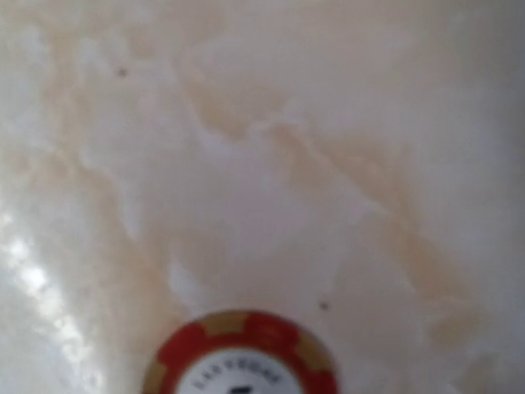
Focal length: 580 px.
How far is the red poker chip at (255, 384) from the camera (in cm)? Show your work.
Actual size ~ 3.9 cm
Opposite edges: (143, 384), (336, 384)
Size in pixels = 336 - 143 = 193 px
Depth = focal length * actual size / size in pixels = 580 * 3.9 / 193 = 11.7 cm
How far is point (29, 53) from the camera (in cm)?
10.8
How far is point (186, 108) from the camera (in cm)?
11.0
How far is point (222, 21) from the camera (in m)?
0.108
